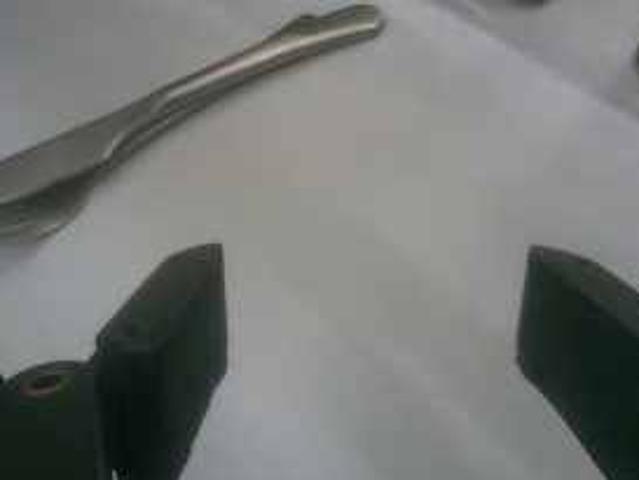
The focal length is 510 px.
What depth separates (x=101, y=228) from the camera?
0.213 m

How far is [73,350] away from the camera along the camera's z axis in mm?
191

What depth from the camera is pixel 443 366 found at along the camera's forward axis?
0.169 meters

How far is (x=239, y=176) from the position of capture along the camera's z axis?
0.213 metres

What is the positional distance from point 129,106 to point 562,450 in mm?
209

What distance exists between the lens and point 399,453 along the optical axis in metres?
0.159

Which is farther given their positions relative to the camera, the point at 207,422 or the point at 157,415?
the point at 207,422

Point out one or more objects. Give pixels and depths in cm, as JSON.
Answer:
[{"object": "fork", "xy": [8, 228], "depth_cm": 20.8}]

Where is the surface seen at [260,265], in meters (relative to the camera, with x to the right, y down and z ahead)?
(-0.022, 0.010, 0.195)

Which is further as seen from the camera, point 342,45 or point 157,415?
point 342,45

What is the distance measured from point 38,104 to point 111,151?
69 mm

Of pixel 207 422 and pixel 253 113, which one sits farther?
pixel 253 113

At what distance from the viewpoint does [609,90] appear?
0.204 meters

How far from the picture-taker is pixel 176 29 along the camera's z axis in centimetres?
25.7

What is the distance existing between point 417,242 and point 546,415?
0.235 ft

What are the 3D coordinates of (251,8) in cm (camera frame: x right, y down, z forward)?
(-3.4, -11.6, 25.6)

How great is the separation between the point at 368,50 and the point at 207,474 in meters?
0.186

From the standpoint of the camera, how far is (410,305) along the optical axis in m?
0.179
